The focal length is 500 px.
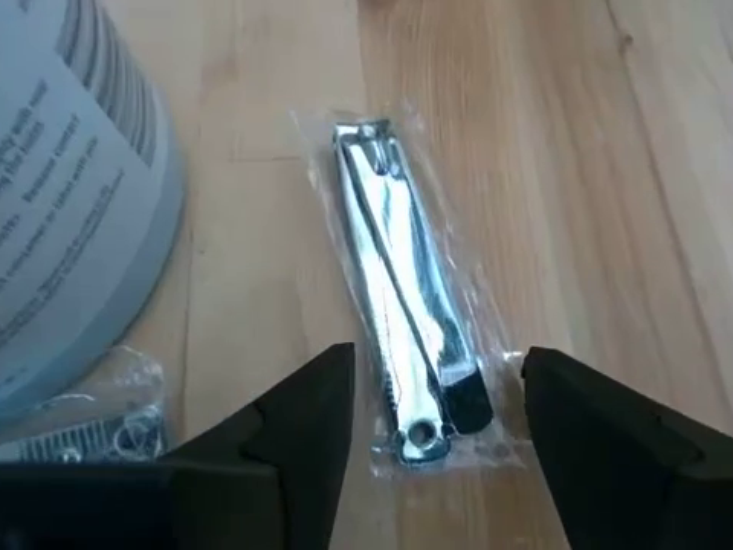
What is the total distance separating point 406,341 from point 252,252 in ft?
0.141

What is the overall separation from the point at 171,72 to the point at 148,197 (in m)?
0.054

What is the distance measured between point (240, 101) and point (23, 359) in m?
0.081

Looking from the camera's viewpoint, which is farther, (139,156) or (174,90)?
(174,90)

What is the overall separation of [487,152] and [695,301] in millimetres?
63

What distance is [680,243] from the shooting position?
0.120 metres

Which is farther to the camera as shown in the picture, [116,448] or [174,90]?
[174,90]

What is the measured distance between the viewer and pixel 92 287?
0.304ft

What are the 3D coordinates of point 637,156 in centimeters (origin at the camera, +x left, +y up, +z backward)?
(-7.3, 3.2, -12.9)

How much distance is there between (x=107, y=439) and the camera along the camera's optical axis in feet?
0.342

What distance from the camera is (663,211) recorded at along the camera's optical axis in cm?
12.3

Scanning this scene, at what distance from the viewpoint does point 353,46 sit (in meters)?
0.141

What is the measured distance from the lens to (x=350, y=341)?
112 millimetres

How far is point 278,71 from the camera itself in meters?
0.138

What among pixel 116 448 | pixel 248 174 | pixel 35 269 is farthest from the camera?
pixel 248 174

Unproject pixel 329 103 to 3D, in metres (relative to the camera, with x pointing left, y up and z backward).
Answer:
(0.010, 0.046, -0.135)

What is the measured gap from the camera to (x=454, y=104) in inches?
5.30

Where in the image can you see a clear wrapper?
(400, 330)
